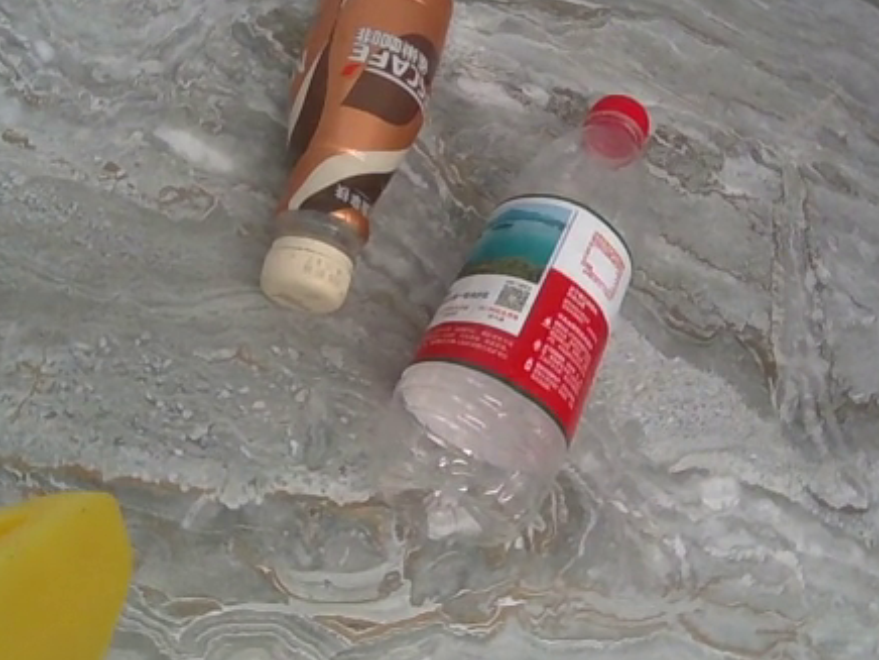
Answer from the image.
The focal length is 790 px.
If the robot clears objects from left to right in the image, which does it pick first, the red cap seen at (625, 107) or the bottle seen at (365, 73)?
the bottle
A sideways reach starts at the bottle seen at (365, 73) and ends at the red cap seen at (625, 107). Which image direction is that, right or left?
right
